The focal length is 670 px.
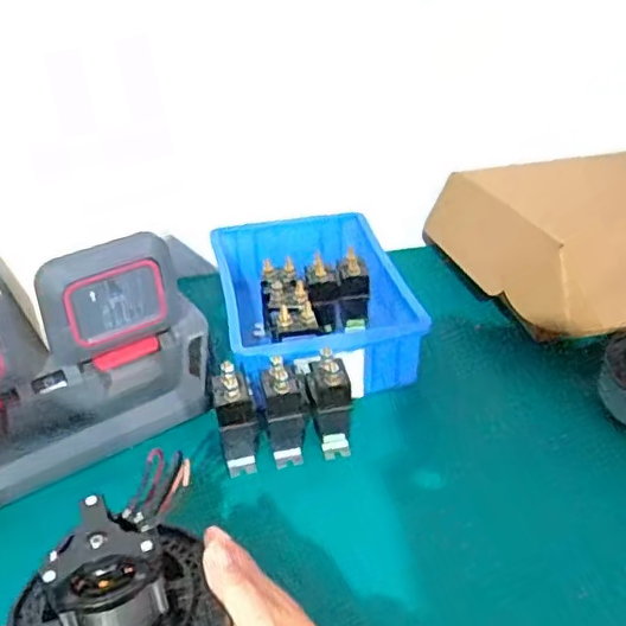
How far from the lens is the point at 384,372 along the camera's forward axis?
0.614m

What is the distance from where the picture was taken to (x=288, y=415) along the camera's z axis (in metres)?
0.555

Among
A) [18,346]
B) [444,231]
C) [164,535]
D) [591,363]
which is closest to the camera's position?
[164,535]

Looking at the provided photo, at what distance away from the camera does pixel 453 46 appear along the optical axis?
885 mm

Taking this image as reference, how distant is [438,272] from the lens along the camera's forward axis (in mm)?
779

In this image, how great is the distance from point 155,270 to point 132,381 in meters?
0.108

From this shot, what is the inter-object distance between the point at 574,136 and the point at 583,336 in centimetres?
38.0

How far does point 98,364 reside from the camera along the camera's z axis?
561mm

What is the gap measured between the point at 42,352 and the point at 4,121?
1.561 ft

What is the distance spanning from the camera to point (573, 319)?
2.013 ft

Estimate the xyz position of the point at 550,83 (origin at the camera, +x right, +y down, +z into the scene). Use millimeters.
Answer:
(306, -296, 859)

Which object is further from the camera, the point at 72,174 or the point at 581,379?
the point at 72,174

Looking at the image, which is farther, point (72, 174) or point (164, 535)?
point (72, 174)

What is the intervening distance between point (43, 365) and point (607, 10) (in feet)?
2.534

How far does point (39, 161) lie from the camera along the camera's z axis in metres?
0.894

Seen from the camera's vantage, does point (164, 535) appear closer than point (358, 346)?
Yes

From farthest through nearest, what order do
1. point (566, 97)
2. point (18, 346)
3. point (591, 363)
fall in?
point (566, 97) → point (591, 363) → point (18, 346)

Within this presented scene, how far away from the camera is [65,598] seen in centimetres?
34.9

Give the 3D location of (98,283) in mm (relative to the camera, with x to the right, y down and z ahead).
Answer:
(-168, -23, 525)

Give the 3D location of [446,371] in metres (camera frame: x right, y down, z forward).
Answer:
(0.127, 0.056, 0.638)

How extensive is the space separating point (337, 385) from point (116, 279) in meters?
0.196

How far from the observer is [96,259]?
52.7 centimetres

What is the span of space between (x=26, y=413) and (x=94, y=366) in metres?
0.063
